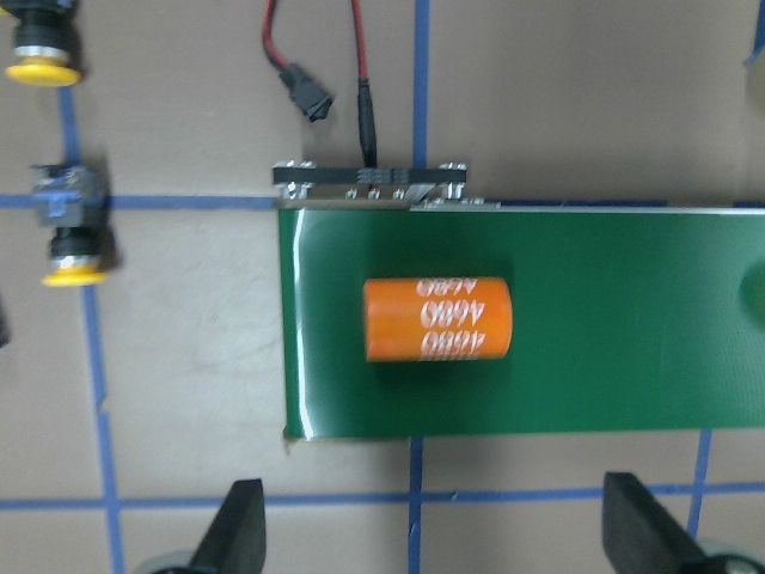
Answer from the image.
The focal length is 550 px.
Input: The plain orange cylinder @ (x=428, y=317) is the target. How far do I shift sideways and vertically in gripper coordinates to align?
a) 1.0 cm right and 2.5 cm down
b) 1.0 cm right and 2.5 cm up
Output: b
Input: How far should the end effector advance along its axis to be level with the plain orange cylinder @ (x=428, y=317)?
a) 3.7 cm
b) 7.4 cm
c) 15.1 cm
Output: c
